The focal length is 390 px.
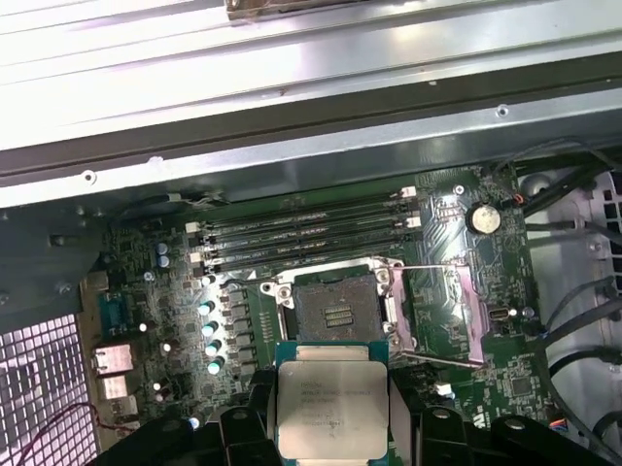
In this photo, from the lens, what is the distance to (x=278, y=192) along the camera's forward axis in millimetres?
268

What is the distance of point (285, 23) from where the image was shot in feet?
0.98

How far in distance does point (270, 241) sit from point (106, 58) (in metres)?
0.20

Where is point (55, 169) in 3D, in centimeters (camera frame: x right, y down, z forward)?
(-8.4, -2.3, 12.6)

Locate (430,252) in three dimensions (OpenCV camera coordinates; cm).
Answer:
(8.5, 1.1, 27.5)

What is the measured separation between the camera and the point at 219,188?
0.23 metres

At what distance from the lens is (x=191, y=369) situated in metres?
0.28

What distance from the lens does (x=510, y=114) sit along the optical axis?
12.6 centimetres

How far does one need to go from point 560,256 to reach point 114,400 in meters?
0.34

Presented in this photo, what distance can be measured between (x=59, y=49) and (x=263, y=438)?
1.105 ft

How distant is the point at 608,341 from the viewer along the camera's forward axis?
0.947 feet

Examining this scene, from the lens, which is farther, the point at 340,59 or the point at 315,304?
the point at 340,59

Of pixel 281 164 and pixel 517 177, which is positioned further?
pixel 517 177

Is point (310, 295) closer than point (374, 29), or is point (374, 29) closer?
point (310, 295)

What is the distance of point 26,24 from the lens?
0.30 metres

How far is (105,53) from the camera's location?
29.7 centimetres

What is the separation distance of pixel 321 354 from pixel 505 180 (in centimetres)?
20.5
